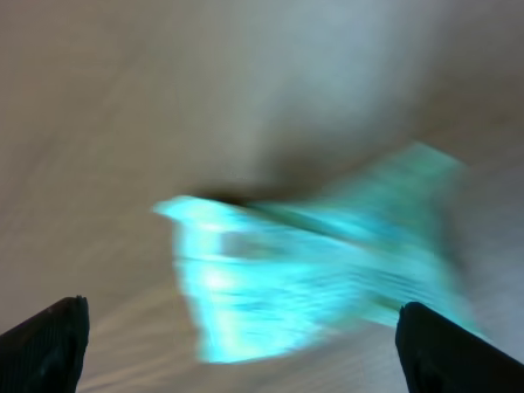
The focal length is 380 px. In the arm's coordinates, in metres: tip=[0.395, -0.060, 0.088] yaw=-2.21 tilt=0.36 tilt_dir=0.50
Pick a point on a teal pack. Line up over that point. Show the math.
Teal pack: at (297, 269)
Going straight down, the gripper lands at: (310, 200)
Gap right in the image: about -0.005 m
Gap up in the image: about -0.037 m
Image right, in the arm's axes = (cos(yaw), sin(yaw)) = (cos(-2.21), sin(-2.21)) = (-0.597, -0.803)
Image up, in the arm's axes = (-sin(yaw), cos(yaw)) = (0.803, -0.597)
Move = gap right * image right + gap up * image up = -0.005 * (-0.597, -0.803) + (-0.037) * (0.803, -0.597) = (-0.027, 0.026) m
Target = tip + move = (0.395, -0.060) + (-0.027, 0.026) = (0.368, -0.034) m
Distance to move = sqrt((-0.027)^2 + 0.026^2) = 0.037 m
Already lined up (within 0.02 m)? 0.037 >= 0.02, so no
